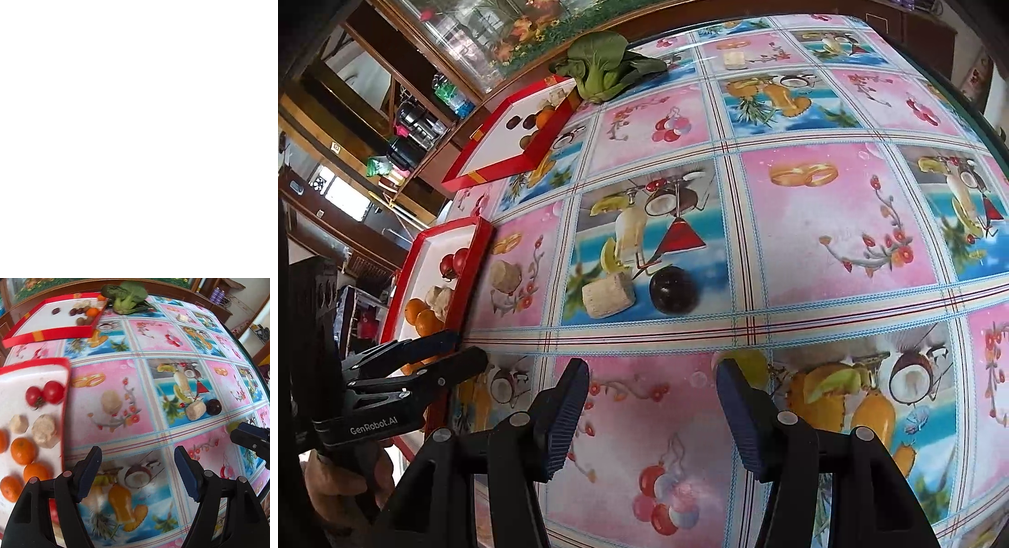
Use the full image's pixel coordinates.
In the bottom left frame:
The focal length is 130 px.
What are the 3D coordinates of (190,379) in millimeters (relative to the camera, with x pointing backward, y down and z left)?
(-215, -63, -102)

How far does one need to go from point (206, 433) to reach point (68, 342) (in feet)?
1.009

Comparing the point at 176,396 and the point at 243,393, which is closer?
the point at 176,396

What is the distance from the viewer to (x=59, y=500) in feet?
0.157

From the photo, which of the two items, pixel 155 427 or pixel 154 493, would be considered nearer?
pixel 154 493

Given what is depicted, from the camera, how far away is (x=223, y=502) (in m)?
0.137

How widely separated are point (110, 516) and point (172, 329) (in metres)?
0.403

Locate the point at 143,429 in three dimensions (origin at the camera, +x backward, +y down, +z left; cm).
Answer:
(-16.9, 2.1, -1.1)

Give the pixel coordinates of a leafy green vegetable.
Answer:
(127, 296)

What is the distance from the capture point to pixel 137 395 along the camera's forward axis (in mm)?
185

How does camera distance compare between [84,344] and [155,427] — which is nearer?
[155,427]

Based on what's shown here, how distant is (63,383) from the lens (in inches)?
6.64

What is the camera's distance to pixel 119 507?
12.6cm

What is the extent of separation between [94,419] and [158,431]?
8.7 centimetres

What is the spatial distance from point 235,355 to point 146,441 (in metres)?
0.439

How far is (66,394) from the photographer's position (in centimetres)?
14.0

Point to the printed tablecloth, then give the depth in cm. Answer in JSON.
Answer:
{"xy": [185, 346], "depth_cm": 25.1}

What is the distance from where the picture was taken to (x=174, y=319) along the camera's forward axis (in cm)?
30.4

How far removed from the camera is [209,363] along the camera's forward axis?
0.245 meters
